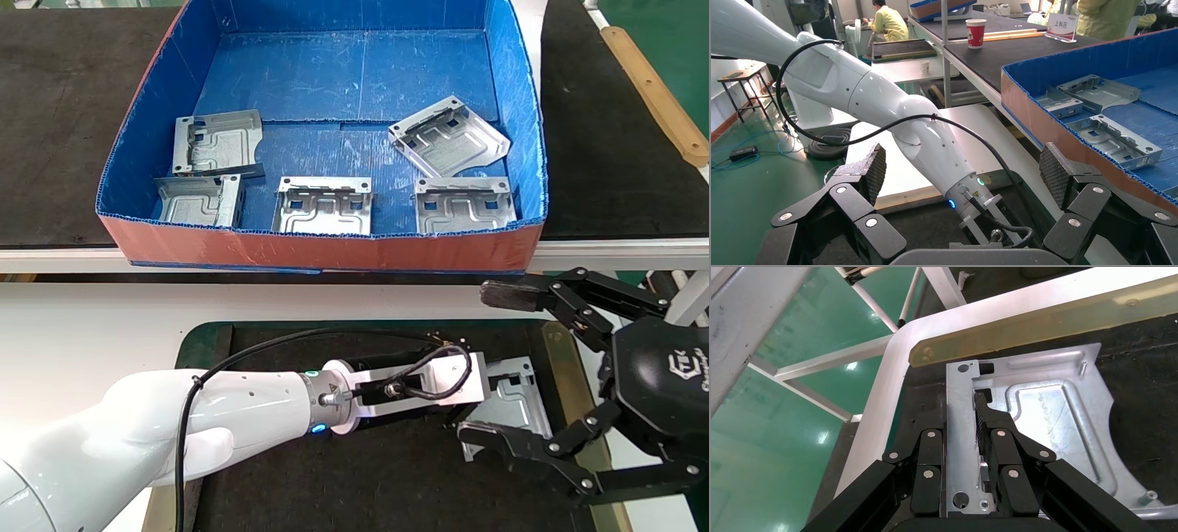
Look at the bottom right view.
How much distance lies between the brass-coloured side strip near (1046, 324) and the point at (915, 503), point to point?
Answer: The vector from the brass-coloured side strip near (1046, 324) to the point at (915, 503) has a length of 21.4cm.
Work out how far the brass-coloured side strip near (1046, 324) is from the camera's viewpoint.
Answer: The brass-coloured side strip near (1046, 324) sits 23.4cm from the camera.
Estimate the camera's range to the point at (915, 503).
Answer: The point at (915, 503) has a depth from the camera of 8.2cm.
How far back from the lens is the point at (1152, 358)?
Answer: The distance from the camera to the point at (1152, 358) is 17.7cm.
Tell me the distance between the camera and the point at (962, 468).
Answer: The depth of the point at (962, 468) is 13.2cm.
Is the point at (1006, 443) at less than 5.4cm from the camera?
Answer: no
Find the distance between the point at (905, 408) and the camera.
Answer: The point at (905, 408) lies at roughly 27.1cm from the camera.
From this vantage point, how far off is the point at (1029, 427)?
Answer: The camera sees the point at (1029, 427) at a depth of 18.1cm.
